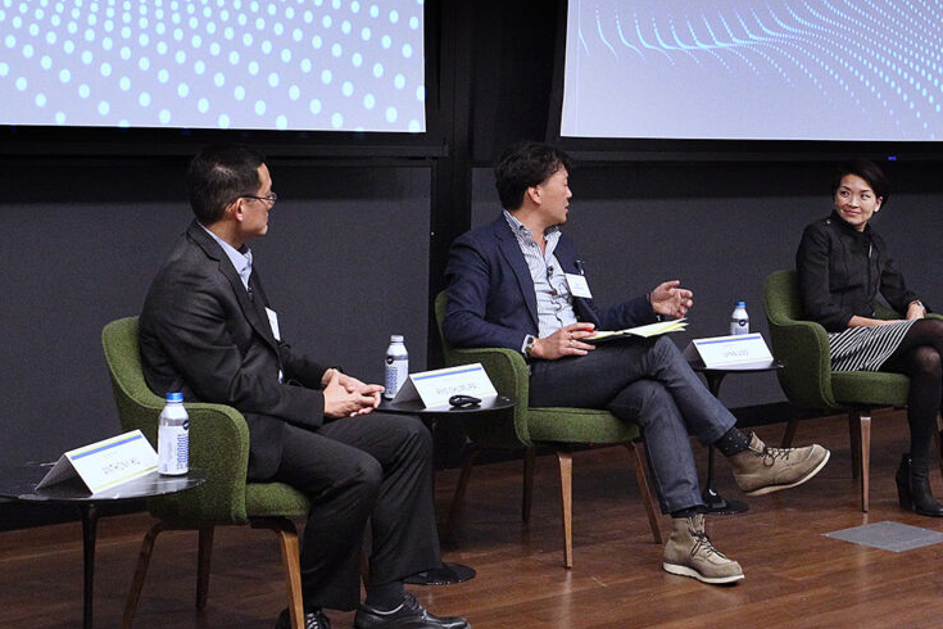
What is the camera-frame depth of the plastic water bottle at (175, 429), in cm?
324.8
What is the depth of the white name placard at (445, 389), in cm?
410.5
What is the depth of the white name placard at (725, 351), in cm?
500.8
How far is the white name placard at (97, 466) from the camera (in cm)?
308.2
